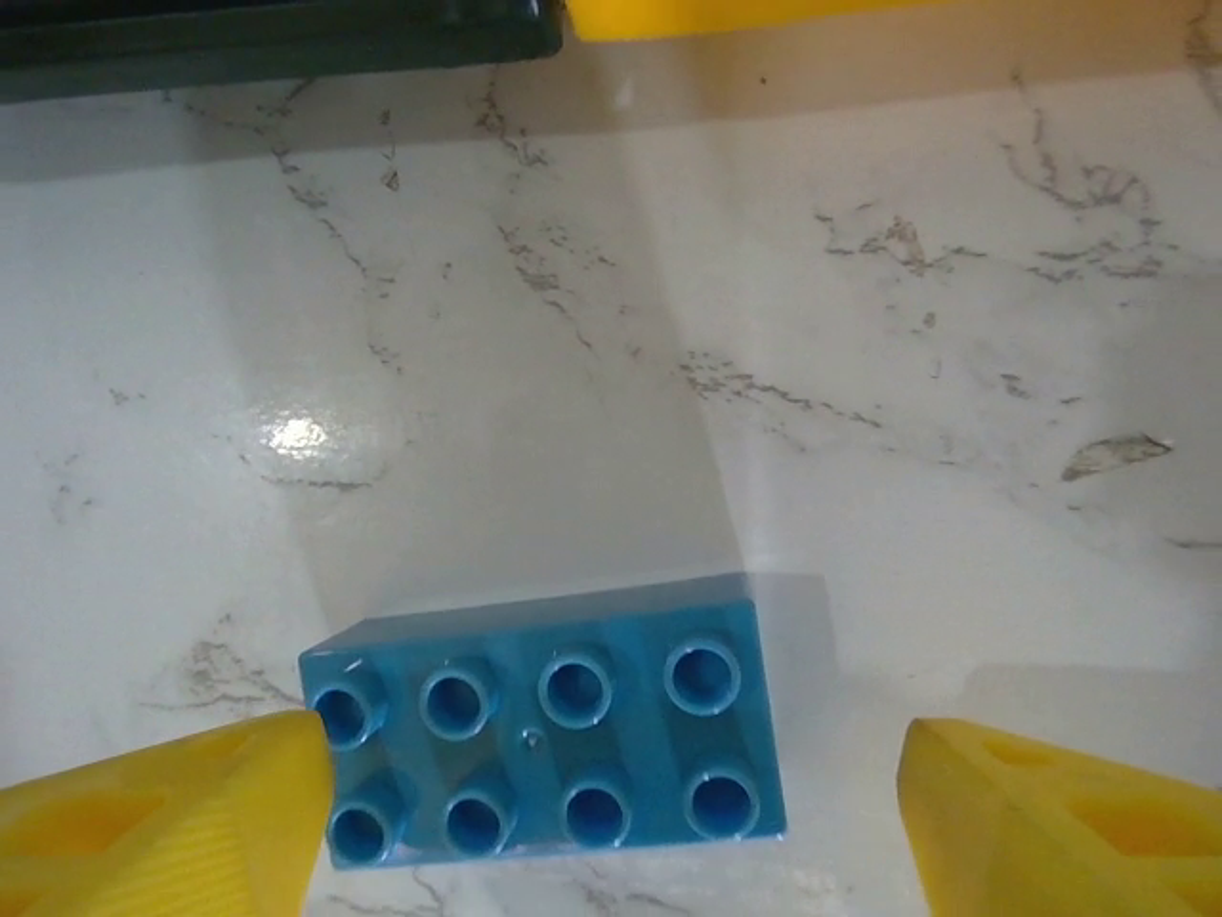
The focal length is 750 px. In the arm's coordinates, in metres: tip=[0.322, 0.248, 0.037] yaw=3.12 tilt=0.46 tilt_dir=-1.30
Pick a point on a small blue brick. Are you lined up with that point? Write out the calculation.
Small blue brick: at (600, 721)
Where the gripper would land: (621, 739)
Offset right in the image ≈ -0.003 m
Offset up in the image ≈ 0.003 m
Image right, in the arm's axes = (cos(yaw), sin(yaw)) = (cos(3.12), sin(3.12)) = (-1.000, 0.022)
Image up, in the arm's axes = (-sin(yaw), cos(yaw)) = (-0.022, -1.000)
Move = offset right × image right + offset up × image up = -0.003 × (-1.000, 0.022) + 0.003 × (-0.022, -1.000) = (0.003, -0.003) m
Goal = tip + move = (0.322, 0.248) + (0.003, -0.003) = (0.325, 0.245) m
Length of the move = √(0.003² + (-0.003)²) = 0.004 m
Lined up (within 0.02 m)? 0.004 < 0.02, so yes
